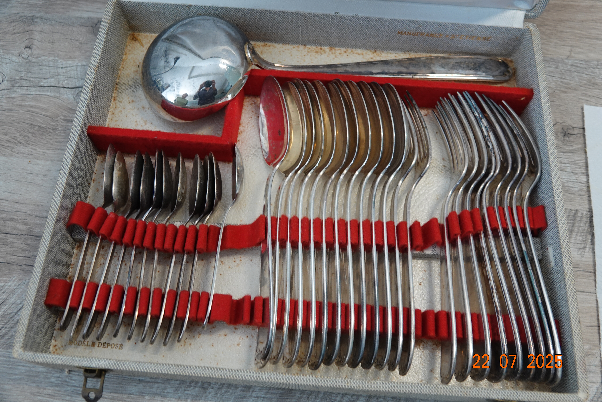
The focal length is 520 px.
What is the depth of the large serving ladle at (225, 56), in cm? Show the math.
Edge pixels: (149, 103), (500, 59)
Real size across the line of sight ≈ 28.4 cm
Apparent size = √((500 − 149)² + (103 − 59)²) = 354 px
Distance from the camera = focal length × real size / apparent size = 520 × 28.4 / 354 = 41.7 cm
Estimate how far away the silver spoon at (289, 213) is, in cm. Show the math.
Edge pixels: (291, 83), (280, 359)
Real size across the line of sight ≈ 19.9 cm
Apparent size = √((291 − 280)² + (359 − 83)²) = 276 px
Distance from the camera = focal length × real size / apparent size = 520 × 19.9 / 276 = 37.5 cm
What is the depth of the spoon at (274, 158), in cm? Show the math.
Edge pixels: (272, 75), (270, 356)
Real size across the line of sight ≈ 20.4 cm
Apparent size = √((272 − 270)² + (356 − 75)²) = 281 px
Distance from the camera = focal length × real size / apparent size = 520 × 20.4 / 281 = 37.8 cm
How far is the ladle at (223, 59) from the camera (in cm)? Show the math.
Edge pixels: (153, 108), (507, 63)
Real size across the line of sight ≈ 28.8 cm
Apparent size = √((507 − 153)² + (108 − 63)²) = 357 px
Distance from the camera = focal length × real size / apparent size = 520 × 28.8 / 357 = 41.9 cm
